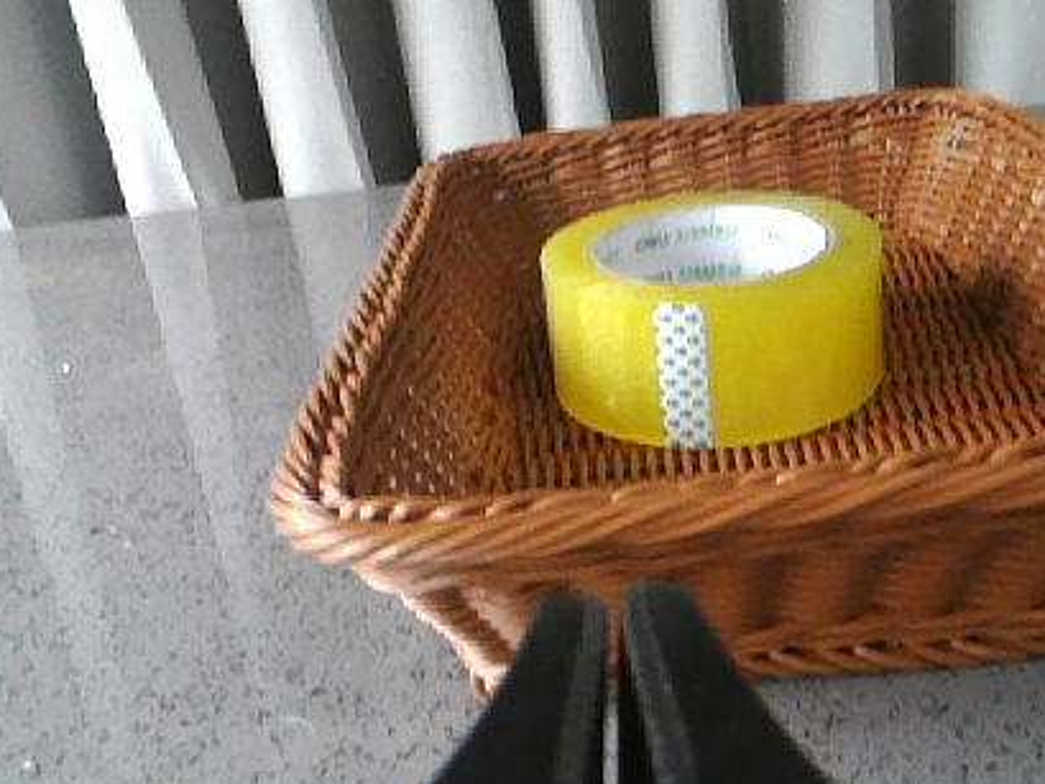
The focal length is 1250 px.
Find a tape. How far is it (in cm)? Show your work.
Pixel: (714, 315)
Edges: (548, 333), (884, 307)
Size in the image = √((884 - 548)² + (333 - 307)²) = 337 px
True size ≈ 10.8 cm
Depth = focal length × true size / size in the image = 1250 × 10.8 / 337 = 40.1 cm
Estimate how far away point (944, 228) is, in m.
0.52
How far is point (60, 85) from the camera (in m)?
0.77
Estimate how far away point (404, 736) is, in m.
0.30
